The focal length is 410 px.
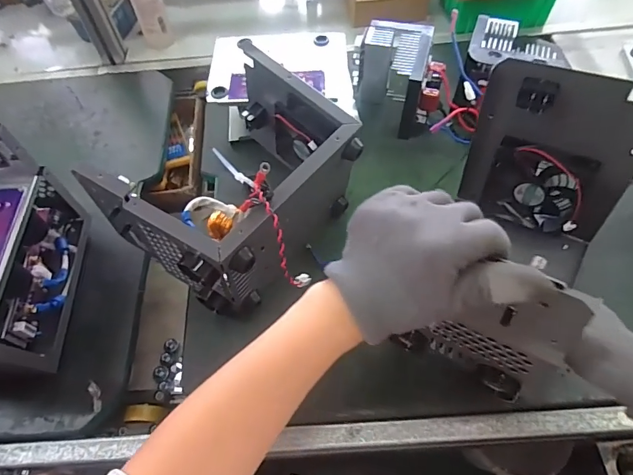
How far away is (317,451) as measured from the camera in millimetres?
410

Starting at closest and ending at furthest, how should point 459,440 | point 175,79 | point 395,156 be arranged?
point 459,440
point 395,156
point 175,79

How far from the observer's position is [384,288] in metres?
0.265

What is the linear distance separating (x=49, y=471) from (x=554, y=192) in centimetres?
62.5

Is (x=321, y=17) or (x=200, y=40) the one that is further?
(x=321, y=17)

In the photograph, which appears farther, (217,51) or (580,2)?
(580,2)

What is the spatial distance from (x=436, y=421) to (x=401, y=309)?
216 millimetres

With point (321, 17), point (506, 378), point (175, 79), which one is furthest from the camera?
point (321, 17)

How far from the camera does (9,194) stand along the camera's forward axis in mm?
416

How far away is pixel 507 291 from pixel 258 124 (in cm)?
41.0

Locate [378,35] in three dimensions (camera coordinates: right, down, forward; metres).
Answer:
(0.086, -0.282, 0.581)

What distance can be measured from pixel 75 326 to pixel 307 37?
1.700ft

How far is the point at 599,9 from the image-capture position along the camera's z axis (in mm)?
1029

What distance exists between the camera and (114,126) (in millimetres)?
666

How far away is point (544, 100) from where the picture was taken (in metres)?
0.383

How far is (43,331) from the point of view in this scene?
0.456 metres

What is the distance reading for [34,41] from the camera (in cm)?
85.0

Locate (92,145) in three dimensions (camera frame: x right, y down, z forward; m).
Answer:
(-0.351, -0.144, 0.626)

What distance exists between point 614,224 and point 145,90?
2.424ft

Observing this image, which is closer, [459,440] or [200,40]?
[459,440]

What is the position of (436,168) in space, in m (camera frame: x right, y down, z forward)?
(0.163, -0.095, 0.575)

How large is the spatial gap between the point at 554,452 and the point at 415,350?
70.3 centimetres

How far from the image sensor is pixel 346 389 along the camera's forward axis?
1.445ft
